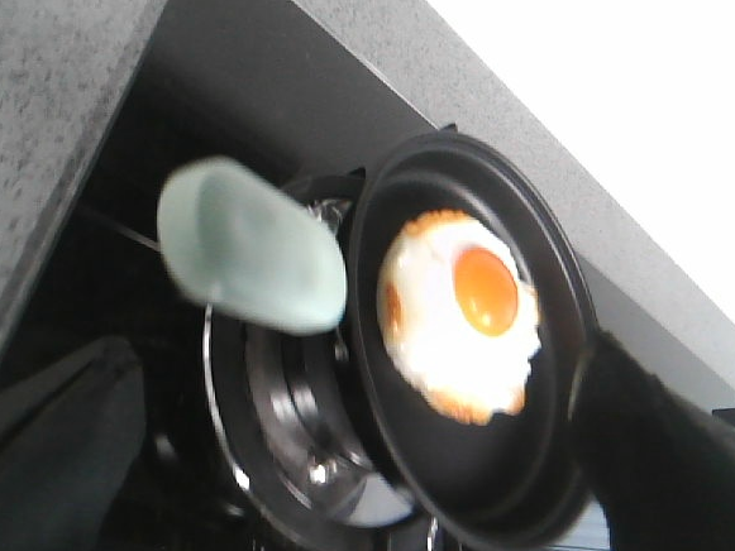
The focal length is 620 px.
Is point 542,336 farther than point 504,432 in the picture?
Yes

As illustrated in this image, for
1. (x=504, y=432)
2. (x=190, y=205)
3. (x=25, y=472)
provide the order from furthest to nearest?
(x=504, y=432) > (x=190, y=205) > (x=25, y=472)

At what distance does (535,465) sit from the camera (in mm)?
276

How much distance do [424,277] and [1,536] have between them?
193mm

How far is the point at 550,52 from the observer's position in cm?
46.6

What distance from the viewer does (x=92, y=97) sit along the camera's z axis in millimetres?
248

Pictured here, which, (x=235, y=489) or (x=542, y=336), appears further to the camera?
(x=542, y=336)

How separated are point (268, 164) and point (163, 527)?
16.4 cm

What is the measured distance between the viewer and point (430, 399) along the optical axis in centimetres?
24.0

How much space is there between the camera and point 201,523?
0.238 m

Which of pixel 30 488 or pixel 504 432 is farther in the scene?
pixel 504 432

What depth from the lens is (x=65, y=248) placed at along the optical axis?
22.6 centimetres

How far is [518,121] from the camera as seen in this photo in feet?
1.661

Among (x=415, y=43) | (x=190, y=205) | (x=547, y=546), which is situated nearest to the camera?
(x=190, y=205)

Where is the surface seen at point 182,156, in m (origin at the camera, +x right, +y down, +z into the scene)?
(-0.080, -0.052, 0.269)

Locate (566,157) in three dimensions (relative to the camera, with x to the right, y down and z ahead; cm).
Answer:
(18.0, -10.7, 55.8)

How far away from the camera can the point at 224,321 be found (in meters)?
0.251

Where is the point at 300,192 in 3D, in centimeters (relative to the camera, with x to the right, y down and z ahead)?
(-3.2, -3.9, 29.4)

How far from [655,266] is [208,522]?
55.9cm

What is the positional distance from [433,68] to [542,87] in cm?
11.8

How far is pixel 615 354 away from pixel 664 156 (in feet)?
1.709

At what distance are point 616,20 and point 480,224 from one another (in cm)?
23.9

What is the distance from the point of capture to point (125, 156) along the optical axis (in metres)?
0.250
